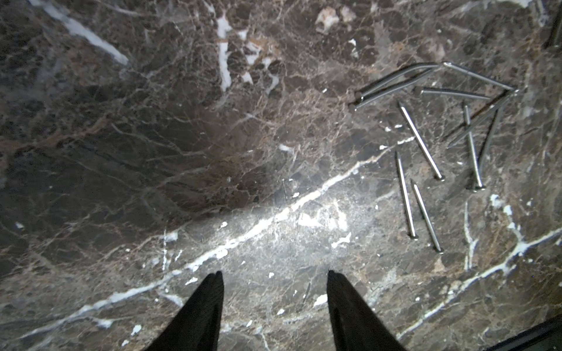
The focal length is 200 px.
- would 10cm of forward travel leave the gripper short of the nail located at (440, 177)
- No
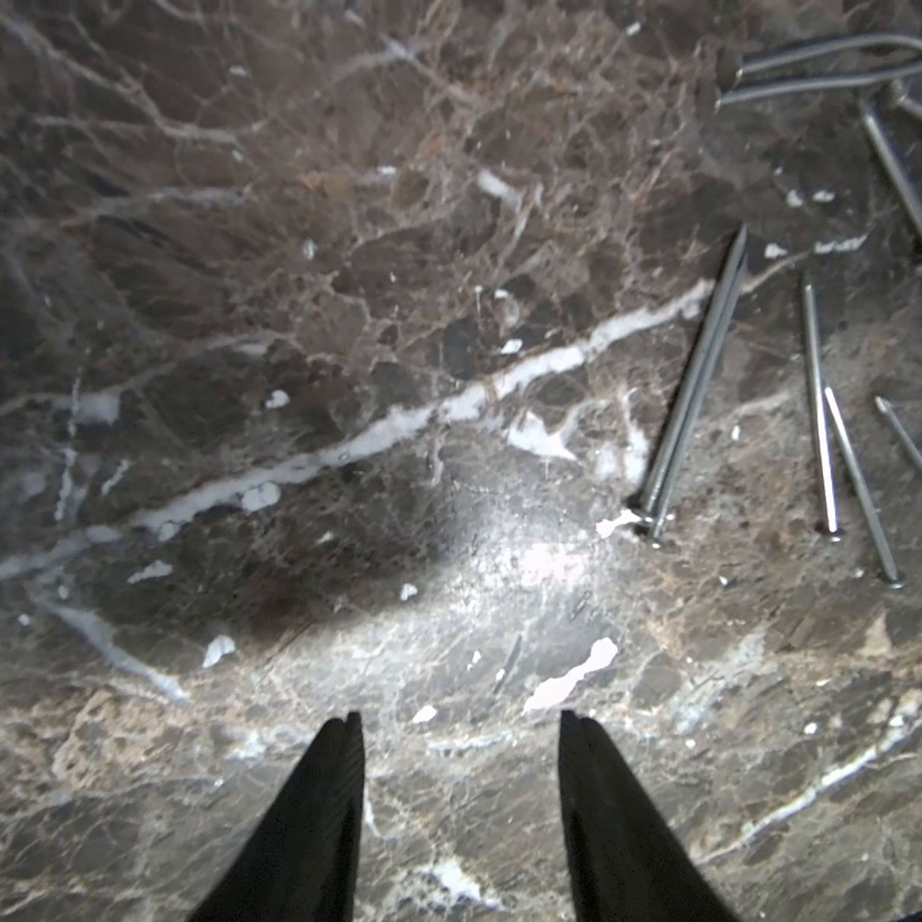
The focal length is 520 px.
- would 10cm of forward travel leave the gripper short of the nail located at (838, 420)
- No
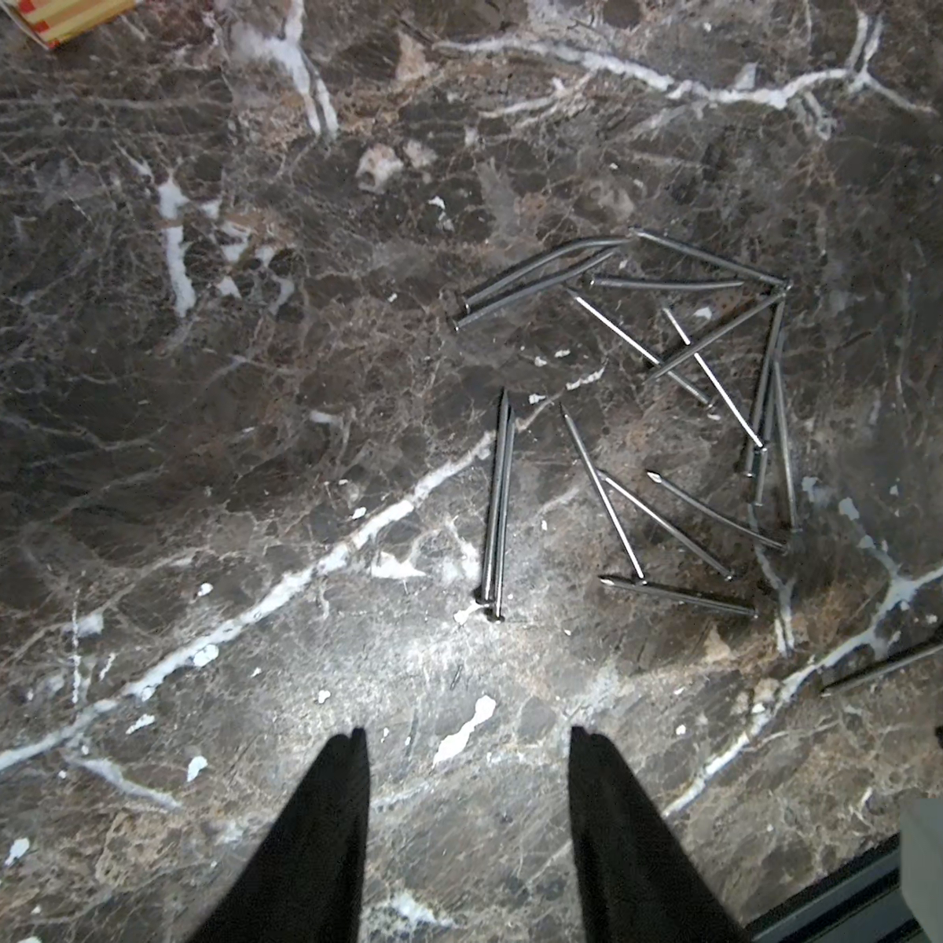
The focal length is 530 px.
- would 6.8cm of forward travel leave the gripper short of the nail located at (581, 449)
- Yes
